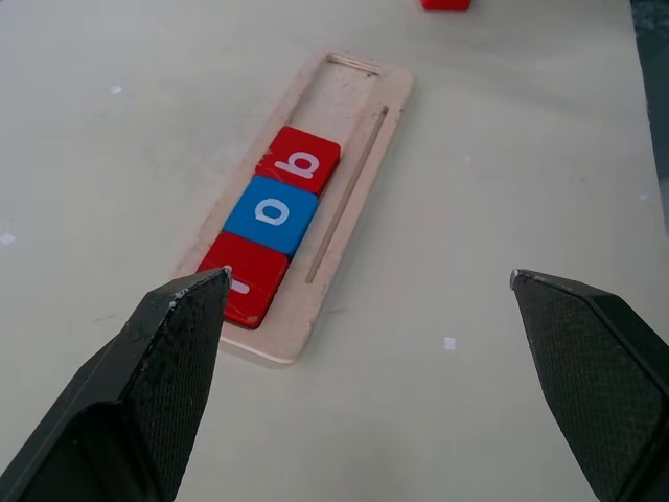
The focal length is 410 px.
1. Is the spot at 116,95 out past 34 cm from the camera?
No.
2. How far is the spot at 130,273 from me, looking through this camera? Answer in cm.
15.8
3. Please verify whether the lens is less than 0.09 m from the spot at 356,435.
No.
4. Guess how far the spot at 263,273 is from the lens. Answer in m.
0.161
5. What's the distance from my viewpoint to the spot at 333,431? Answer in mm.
141
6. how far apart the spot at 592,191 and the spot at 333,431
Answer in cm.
16.4
